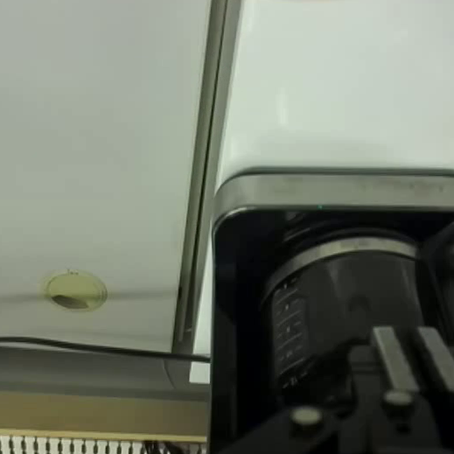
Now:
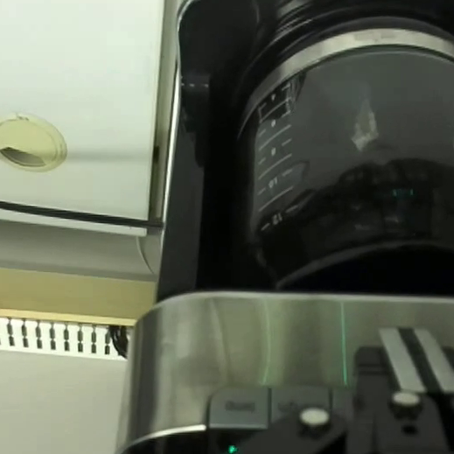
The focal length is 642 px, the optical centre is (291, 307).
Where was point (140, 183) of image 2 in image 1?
[167, 315]
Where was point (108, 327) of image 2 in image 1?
[143, 442]
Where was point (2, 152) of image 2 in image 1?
[53, 298]
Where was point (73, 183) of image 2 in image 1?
[111, 319]
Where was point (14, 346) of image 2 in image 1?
out of view
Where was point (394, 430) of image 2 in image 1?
on the gripper
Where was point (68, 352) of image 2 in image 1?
out of view
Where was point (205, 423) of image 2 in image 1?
out of view
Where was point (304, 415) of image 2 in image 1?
on the gripper
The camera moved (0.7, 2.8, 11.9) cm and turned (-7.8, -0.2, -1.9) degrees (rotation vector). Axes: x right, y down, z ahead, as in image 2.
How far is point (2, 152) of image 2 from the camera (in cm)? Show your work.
Same point in image 1: (53, 298)
Lens distortion: small
Without the rotation = (53, 298) rotated by (7.8, 0.2, 1.9) degrees = (55, 202)
Parallax in x = 55 - 2 = 53 px
Pixels from centre = 55 - 291 = -236 px
Depth = (focal length * move right - pixels from centre * move ahead) / parallax = (642 * 0.7 - (-236) * 11.9) / 53 = (449.4 - (-2808.4)) / 53 = 3257.8 / 53 = 61.5 cm
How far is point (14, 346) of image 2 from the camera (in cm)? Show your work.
Same point in image 1: out of view, so can't triangulate
Depth ~ 63.5 cm
